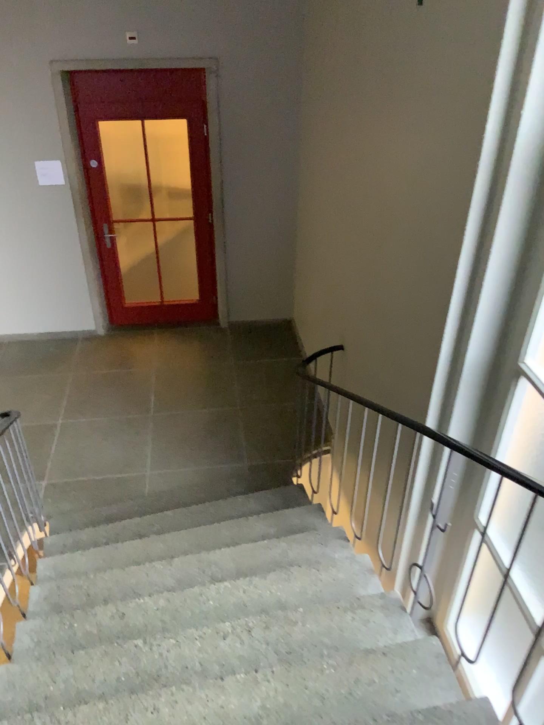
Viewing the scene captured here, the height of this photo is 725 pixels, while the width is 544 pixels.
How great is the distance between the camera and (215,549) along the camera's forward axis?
316 centimetres

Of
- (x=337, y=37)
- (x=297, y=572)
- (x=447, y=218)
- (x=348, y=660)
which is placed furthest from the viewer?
(x=337, y=37)

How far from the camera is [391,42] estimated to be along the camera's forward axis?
9.25ft

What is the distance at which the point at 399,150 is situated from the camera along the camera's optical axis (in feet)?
9.28

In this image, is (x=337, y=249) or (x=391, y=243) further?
(x=337, y=249)

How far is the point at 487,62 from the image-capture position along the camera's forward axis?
1970 mm

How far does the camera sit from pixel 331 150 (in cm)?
414

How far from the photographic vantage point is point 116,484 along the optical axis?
425 centimetres

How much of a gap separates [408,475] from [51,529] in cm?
227

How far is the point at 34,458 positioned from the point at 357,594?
8.93 ft

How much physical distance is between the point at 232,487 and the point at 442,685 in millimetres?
2383

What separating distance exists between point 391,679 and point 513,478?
811mm

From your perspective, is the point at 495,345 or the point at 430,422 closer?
the point at 495,345

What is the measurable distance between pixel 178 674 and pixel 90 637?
506 mm

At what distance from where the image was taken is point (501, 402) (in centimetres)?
250

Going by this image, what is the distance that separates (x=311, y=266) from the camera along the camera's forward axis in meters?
4.97

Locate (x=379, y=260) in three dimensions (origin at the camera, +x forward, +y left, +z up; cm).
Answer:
(328, -59, 51)

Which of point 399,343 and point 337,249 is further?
point 337,249

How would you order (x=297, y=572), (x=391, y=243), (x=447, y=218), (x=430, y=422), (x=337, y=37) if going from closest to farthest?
(x=447, y=218), (x=430, y=422), (x=297, y=572), (x=391, y=243), (x=337, y=37)

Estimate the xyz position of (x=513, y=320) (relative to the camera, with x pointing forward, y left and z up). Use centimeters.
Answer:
(236, -95, 14)

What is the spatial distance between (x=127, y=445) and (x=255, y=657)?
105 inches

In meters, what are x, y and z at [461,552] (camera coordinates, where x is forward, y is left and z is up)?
(2.91, -0.92, -0.95)

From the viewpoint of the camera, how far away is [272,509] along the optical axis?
3.67 m
